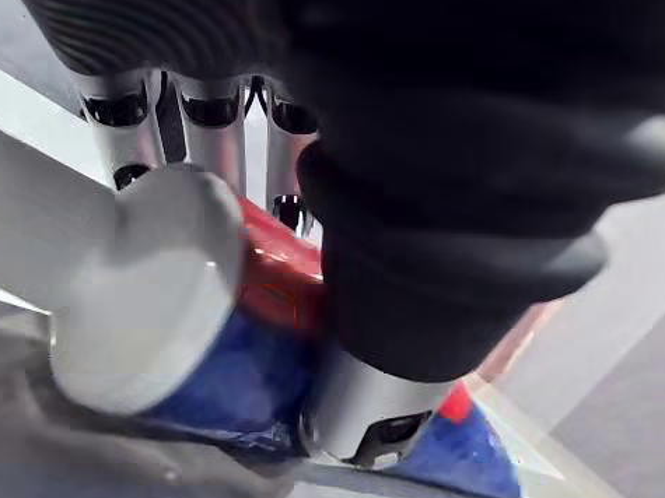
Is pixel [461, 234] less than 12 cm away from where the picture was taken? Yes.
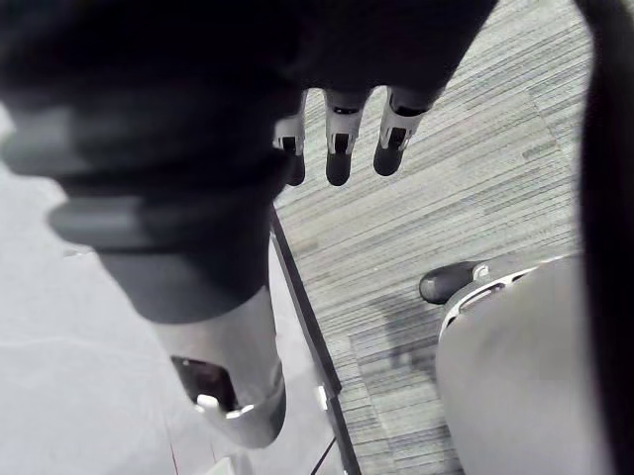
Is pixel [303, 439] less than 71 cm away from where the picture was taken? Yes.
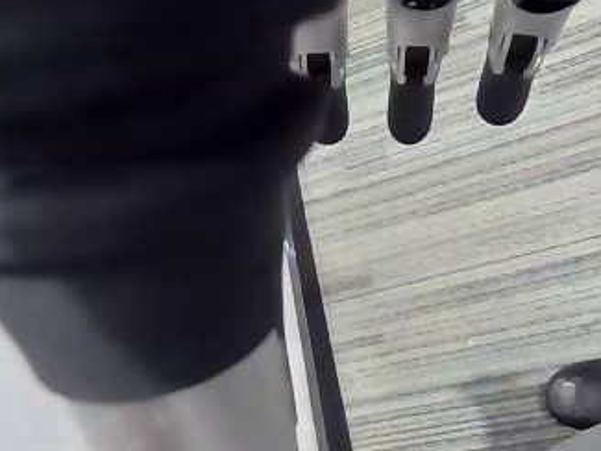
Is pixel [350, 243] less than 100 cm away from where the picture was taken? Yes.
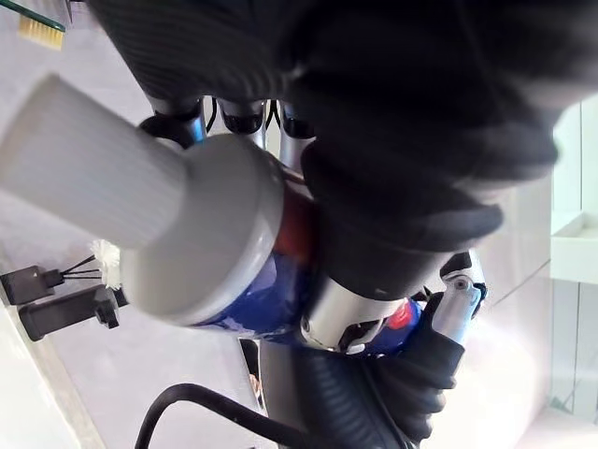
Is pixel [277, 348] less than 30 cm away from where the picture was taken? Yes.
